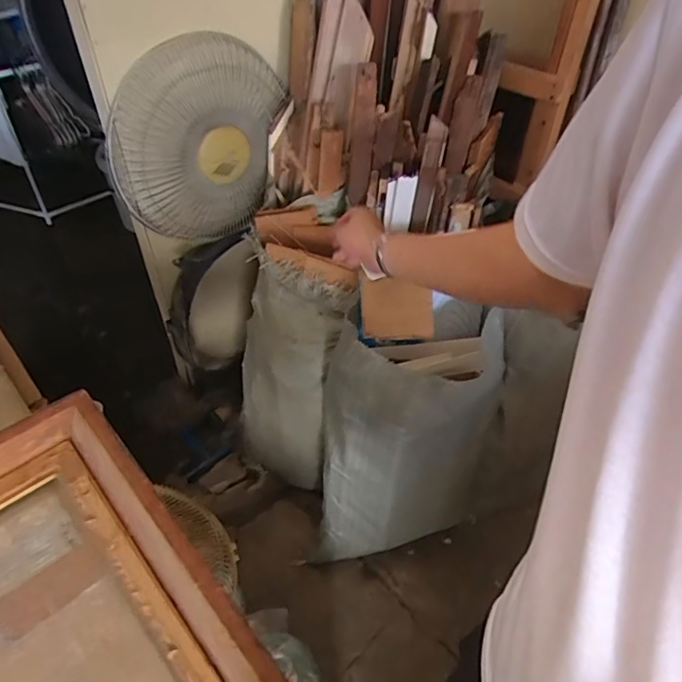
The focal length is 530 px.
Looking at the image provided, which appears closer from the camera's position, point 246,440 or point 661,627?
point 661,627

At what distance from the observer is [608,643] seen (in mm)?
281

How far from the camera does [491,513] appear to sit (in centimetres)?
142.2

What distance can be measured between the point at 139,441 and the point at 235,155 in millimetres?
1005

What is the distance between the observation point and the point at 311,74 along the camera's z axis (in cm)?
113.6

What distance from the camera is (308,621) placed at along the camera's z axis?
1230 mm

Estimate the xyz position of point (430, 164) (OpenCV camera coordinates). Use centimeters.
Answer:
(17.6, -34.9, 103.9)

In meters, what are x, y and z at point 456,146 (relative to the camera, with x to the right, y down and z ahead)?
(0.242, -0.406, 1.101)

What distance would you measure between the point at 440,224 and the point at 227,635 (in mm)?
885

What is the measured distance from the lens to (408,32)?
1.078 m

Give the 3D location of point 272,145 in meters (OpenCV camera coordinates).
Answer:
(-0.152, -0.435, 1.171)

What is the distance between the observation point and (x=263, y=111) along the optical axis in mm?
1197

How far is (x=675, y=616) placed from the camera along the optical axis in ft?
0.796

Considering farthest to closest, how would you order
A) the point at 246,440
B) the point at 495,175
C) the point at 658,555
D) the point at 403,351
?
the point at 246,440, the point at 495,175, the point at 403,351, the point at 658,555

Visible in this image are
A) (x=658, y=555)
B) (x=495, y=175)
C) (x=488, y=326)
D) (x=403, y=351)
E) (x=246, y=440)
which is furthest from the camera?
(x=246, y=440)

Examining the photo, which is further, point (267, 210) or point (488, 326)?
point (267, 210)

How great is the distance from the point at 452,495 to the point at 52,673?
3.099ft

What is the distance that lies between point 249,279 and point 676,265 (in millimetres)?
1397

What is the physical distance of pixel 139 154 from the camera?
3.423 feet

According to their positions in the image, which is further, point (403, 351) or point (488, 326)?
point (403, 351)

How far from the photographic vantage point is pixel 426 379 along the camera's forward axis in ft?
2.773

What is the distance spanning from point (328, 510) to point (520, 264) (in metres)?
0.821

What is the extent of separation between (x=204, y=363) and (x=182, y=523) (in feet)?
2.234
